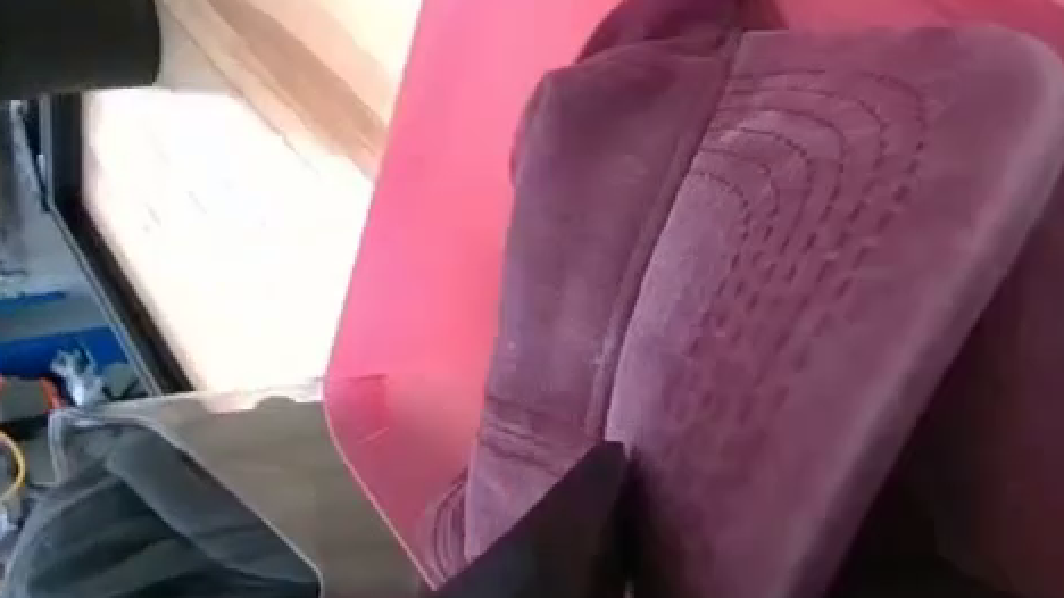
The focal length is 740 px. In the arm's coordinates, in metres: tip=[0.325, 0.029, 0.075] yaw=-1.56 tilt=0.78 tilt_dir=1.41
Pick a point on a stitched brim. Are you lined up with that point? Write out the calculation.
Stitched brim: pixel (674, 460)
Where the gripper would land if lowered straight down: (920, 373)
Offset right in the picture ≈ 0.009 m (as if seen from straight overhead; perspective puts the point's pixel left of the landing spot)
Offset up in the picture ≈ 0.010 m (as if seen from straight overhead; perspective puts the point's pixel below the landing spot)
Picture right, in the arm's axes = (cos(yaw), sin(yaw)) = (cos(-1.56), sin(-1.56)) = (0.011, -1.000)
Picture up, in the arm's axes = (-sin(yaw), cos(yaw)) = (1.000, 0.011)
Move = offset right * picture right + offset up * picture up = 0.009 * (0.011, -1.000) + 0.010 * (1.000, 0.011) = (0.010, -0.009) m
New position = tip + move = (0.325, 0.029) + (0.010, -0.009) = (0.335, 0.020) m
Distance to move = sqrt(0.010^2 + (-0.009)^2) = 0.013 m
Lined up (within 0.02 m)? 0.013 < 0.02, so yes
